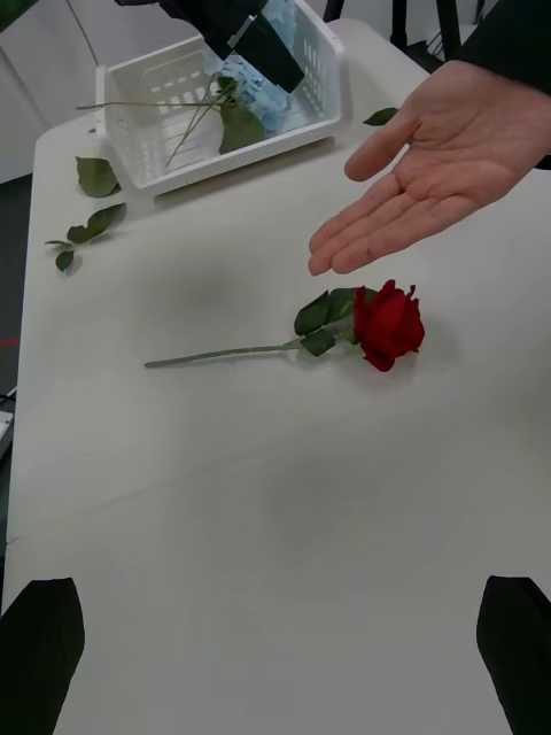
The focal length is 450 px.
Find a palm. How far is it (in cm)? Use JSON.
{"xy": [465, 139], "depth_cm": 27.6}
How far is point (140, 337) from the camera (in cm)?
55.8
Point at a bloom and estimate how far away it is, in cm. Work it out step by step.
Position in the image: (387, 325)
Edges: (381, 289), (394, 360)
Span in the image = √((394 − 381)² + (360 − 289)²) = 72 px
Actual span ≈ 7.1 cm
Depth = focal length × actual span / span in the image = 450 × 7.1 / 72 = 44.4 cm
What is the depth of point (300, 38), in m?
0.74
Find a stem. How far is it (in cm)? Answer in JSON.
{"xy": [295, 342], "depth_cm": 49.9}
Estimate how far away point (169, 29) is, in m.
1.93
